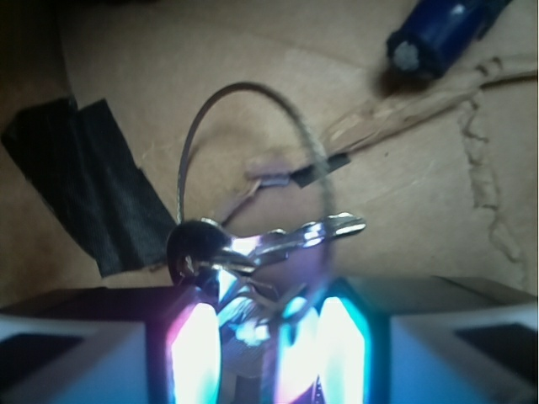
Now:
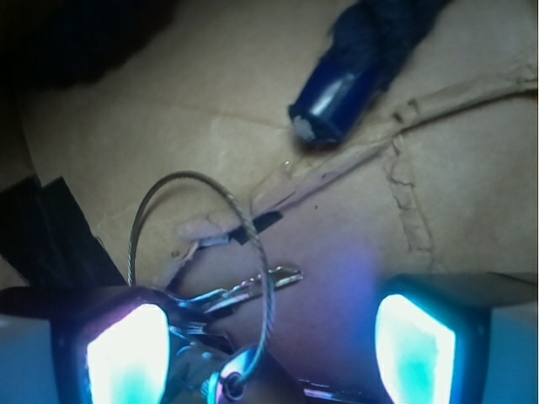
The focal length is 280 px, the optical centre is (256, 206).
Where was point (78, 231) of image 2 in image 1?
[119, 160]
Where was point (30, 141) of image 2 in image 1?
[69, 59]
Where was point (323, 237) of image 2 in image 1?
[392, 185]
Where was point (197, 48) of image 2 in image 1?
out of view
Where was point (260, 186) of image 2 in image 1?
[336, 124]
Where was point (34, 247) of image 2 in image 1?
[66, 173]
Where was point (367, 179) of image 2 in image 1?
[443, 131]
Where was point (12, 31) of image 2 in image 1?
out of view
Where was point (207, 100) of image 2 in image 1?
[282, 31]
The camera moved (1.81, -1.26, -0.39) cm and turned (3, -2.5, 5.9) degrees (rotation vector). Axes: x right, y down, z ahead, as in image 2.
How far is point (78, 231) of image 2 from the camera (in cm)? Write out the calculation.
Match in image 1: (119, 160)
Lens distortion: too large to triangulate
Depth by eye: about 8.1 cm
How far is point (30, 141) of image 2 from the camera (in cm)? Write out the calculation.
Match in image 1: (69, 59)
Lens distortion: too large to triangulate
Depth by eye: about 8.6 cm
